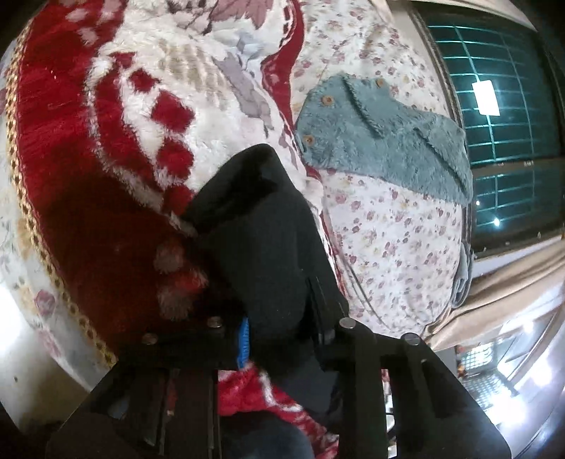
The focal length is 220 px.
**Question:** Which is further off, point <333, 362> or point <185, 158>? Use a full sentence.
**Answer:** Of point <333, 362> and point <185, 158>, the one farther from the camera is point <185, 158>.

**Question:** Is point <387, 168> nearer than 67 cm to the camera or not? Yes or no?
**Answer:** Yes.

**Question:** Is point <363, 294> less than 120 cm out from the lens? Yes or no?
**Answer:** Yes.

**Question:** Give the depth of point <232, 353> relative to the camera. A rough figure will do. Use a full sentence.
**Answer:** The camera is separated from point <232, 353> by 7 cm.

